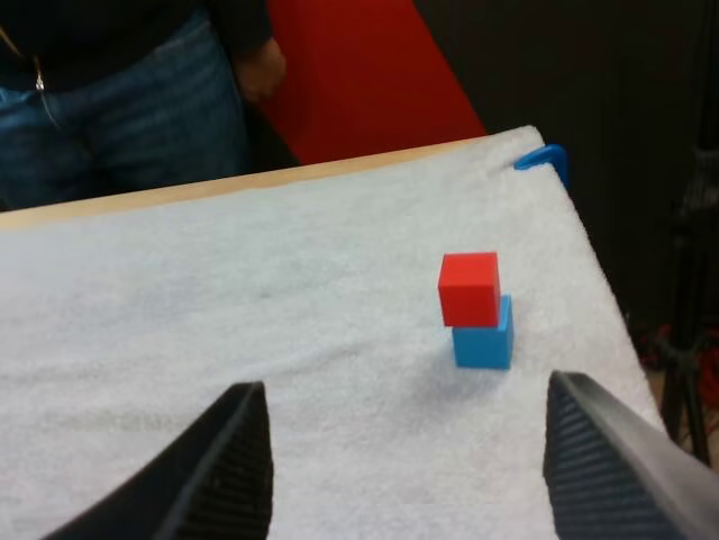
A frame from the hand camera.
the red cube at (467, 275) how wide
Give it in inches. 1.6
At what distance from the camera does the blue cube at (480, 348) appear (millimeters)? 499
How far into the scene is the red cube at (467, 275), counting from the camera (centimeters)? 47.7
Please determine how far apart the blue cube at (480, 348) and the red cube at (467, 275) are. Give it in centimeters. 5.9
